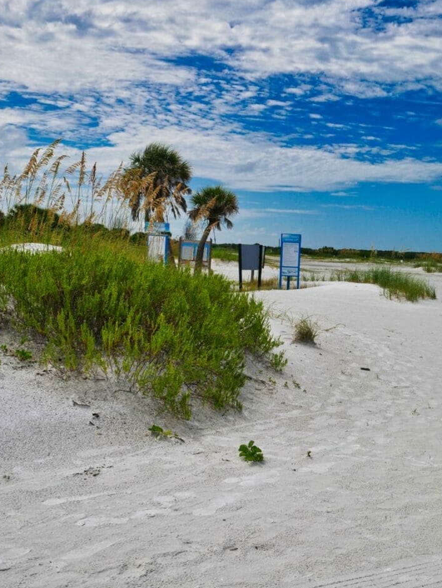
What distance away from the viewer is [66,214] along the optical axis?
877 centimetres

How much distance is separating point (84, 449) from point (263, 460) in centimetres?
139

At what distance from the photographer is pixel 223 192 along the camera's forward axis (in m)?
33.0

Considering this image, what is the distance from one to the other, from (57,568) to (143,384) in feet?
7.88

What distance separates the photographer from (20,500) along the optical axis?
3.74 metres

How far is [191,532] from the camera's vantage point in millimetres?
3356

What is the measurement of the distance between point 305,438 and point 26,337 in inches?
113

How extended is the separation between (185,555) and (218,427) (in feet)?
7.44

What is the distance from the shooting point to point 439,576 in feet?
10.1

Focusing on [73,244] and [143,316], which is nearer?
[143,316]

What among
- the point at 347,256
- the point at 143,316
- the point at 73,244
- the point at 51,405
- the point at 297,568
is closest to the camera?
the point at 297,568

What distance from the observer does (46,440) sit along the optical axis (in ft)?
15.0

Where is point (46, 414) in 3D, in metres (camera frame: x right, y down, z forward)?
(-1.45, 1.00, 4.86)

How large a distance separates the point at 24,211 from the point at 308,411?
5831 mm

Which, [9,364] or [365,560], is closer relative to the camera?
[365,560]

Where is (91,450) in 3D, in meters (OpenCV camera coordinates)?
(-1.01, 1.22, 4.56)

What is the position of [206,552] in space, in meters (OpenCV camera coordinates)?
(-0.08, 1.38, 3.15)

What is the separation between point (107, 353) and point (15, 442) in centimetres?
137

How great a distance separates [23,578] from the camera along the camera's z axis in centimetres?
290

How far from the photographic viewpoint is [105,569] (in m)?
2.98

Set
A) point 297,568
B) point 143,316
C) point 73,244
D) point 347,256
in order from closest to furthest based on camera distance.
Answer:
point 297,568
point 143,316
point 73,244
point 347,256

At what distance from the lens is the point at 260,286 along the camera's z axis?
19.9 metres

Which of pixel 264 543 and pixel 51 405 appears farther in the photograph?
pixel 51 405
